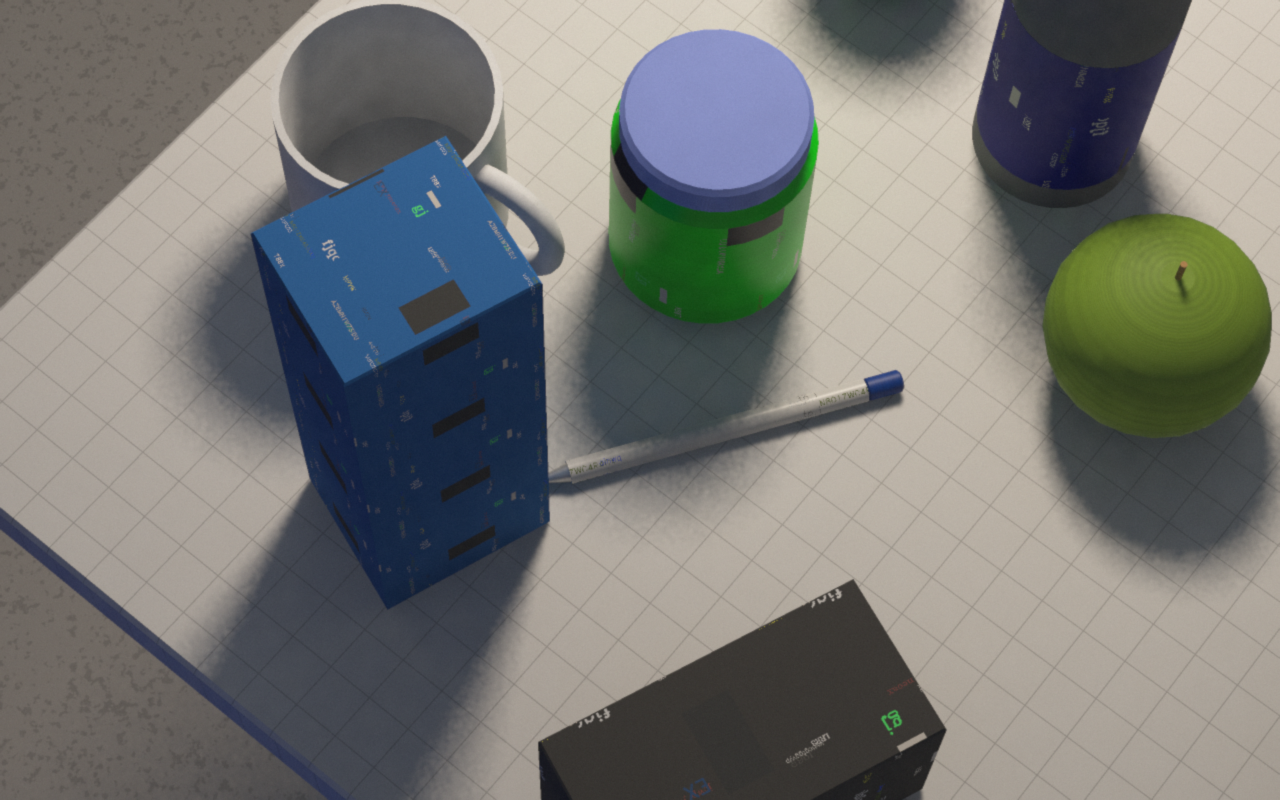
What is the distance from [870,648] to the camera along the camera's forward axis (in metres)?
0.888

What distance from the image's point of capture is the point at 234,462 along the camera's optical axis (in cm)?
99.0

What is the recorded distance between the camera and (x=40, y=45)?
80.70 inches

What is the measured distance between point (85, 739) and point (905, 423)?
0.973 metres

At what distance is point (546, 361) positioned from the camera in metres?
1.010

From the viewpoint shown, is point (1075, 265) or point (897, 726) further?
point (1075, 265)

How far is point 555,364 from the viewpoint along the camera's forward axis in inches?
39.75

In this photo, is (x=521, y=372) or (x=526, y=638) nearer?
(x=521, y=372)

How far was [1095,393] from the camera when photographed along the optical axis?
3.144ft

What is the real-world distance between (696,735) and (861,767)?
0.056 meters

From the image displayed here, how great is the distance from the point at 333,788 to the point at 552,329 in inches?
7.85

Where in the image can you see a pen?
(728, 428)

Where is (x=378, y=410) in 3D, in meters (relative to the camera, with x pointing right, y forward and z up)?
(-0.082, 0.816, -0.003)

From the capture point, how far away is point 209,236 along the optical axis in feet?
3.380

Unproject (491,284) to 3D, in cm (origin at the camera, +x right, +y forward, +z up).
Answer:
(-4.6, 80.4, 3.6)

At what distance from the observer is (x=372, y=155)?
1.042m

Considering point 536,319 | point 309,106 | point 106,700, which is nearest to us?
point 536,319

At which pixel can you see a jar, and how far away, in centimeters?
(711, 175), 92.8 centimeters

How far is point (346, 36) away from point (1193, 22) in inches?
13.92
